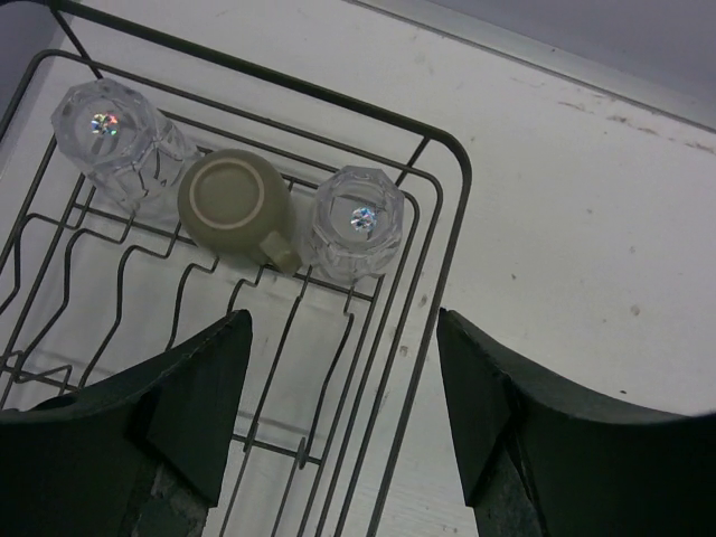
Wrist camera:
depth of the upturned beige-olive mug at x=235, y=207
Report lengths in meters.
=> 0.232 meters
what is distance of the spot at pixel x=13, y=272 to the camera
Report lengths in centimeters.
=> 29.2 centimeters
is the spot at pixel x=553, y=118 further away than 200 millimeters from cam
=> Yes
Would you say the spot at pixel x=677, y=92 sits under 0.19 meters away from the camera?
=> No
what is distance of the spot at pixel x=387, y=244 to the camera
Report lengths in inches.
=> 8.9 inches
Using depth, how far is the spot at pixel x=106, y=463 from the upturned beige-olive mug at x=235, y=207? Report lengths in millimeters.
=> 180 millimeters
